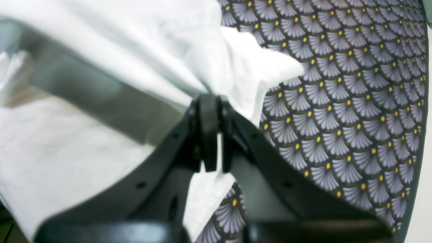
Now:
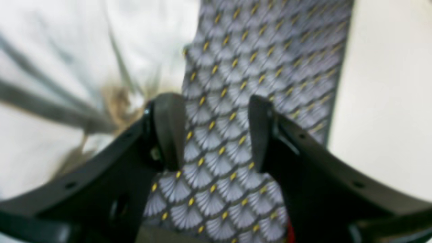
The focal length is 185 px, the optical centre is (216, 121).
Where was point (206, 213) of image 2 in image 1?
out of view
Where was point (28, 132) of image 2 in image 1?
[96, 173]
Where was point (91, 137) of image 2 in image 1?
hidden
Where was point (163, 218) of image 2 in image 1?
out of view
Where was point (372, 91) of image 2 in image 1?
out of view
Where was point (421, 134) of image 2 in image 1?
out of view
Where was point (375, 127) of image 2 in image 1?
out of view
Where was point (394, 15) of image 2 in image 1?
out of view
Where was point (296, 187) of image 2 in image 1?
on the gripper
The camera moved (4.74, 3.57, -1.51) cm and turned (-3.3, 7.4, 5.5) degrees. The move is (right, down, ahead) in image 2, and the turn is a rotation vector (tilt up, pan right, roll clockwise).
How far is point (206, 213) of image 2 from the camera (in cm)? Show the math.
Match in image 1: out of view, so can't triangulate
Depth by eye ≈ 18.9 cm
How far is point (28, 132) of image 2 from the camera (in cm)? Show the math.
Match in image 1: (96, 173)
Lens distortion: small
Corrected for the turn = (96, 173) rotated by (3.3, -7.4, -5.5) degrees = (67, 179)
Parallax in y = 179 − 132 = 47 px
Pixels from centre = 179 − 121 = 58 px
Depth = (focal length × move down − pixels from centre × move ahead) ÷ parallax = (185 × 3.57 − 58 × (-1.51)) ÷ 47 = (660.45 − (-87.58)) ÷ 47 = 748.03 ÷ 47 = 15.9 cm
